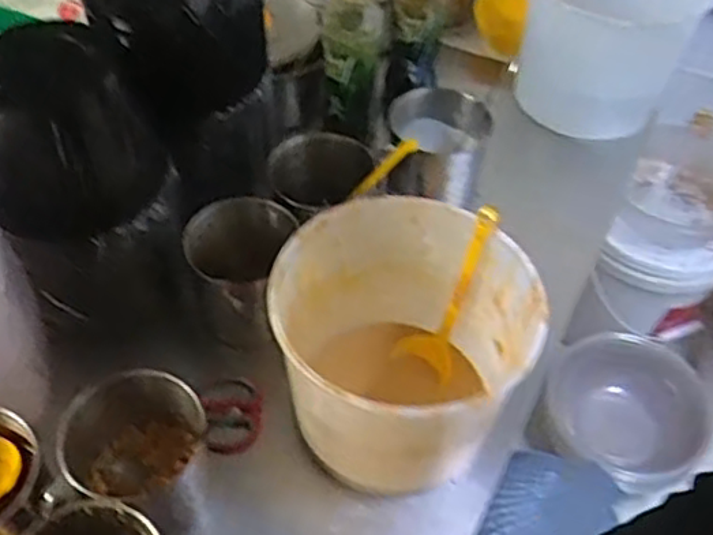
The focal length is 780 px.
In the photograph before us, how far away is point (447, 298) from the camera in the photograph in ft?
2.41

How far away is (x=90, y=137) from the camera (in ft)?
2.13

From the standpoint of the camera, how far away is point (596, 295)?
1.46 metres

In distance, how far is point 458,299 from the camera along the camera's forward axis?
0.72 m

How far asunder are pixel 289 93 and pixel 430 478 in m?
0.51

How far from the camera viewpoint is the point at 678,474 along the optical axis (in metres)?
1.44

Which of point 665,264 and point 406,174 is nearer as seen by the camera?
point 406,174

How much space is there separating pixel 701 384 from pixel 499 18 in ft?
2.71

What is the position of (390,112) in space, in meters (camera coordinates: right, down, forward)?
(0.039, -0.176, 0.894)

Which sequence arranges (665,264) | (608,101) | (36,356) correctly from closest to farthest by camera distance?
(36,356)
(608,101)
(665,264)

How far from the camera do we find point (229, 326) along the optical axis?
0.78m

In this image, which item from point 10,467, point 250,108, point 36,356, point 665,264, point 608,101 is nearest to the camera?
point 10,467

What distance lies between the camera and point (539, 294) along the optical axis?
619 mm

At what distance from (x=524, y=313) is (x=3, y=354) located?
16.61 inches

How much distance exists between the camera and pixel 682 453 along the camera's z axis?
1.57 m

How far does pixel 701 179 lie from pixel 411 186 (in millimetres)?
926

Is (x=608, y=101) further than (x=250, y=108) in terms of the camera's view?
Yes

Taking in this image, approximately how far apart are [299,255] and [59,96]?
0.23 meters

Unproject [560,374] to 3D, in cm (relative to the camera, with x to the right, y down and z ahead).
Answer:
(39.6, 20.8, 154.0)

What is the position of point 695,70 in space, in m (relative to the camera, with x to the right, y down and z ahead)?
(0.572, -0.333, 1.352)

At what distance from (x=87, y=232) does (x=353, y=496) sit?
1.096ft

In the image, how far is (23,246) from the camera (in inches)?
26.19

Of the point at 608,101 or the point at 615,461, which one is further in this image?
the point at 615,461
